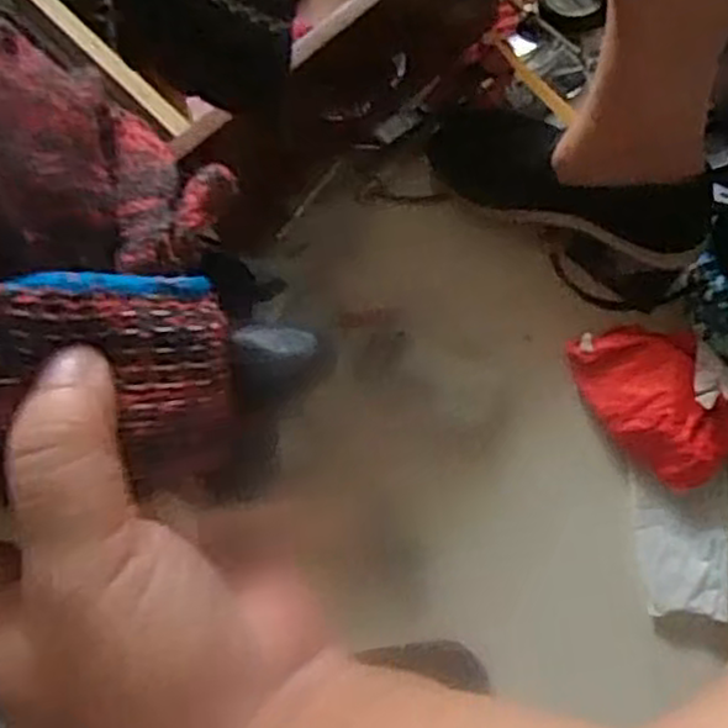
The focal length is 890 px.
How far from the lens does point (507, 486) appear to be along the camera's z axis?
28.87 inches

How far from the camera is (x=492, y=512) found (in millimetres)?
731

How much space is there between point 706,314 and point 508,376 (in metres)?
0.164

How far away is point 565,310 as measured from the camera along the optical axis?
731 millimetres

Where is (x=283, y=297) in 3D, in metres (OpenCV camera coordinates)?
(-0.063, -0.055, 0.725)

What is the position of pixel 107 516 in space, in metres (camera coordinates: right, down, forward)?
(-0.053, 0.031, 0.205)

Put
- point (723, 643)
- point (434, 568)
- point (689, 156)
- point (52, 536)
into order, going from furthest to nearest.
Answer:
point (434, 568) → point (723, 643) → point (689, 156) → point (52, 536)

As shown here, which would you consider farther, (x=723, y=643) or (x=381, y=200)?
(x=381, y=200)

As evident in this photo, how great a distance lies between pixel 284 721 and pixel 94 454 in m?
0.071

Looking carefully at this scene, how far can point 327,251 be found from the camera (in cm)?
73.3

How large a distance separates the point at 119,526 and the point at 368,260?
1.795ft

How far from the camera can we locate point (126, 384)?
0.743 feet

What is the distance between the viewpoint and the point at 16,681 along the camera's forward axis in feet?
0.692

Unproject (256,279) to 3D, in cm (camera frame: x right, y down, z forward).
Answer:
(-8.3, -6.8, 71.4)

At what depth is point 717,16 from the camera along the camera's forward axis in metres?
0.496

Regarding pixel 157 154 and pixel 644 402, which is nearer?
pixel 157 154

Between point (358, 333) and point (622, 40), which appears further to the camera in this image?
point (358, 333)

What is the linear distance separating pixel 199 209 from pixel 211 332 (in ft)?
0.127

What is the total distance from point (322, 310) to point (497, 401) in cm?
15.9

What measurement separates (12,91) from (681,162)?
479 mm

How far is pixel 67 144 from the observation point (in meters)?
0.238

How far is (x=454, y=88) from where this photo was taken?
0.744 meters

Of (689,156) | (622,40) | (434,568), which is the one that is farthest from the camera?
(434,568)
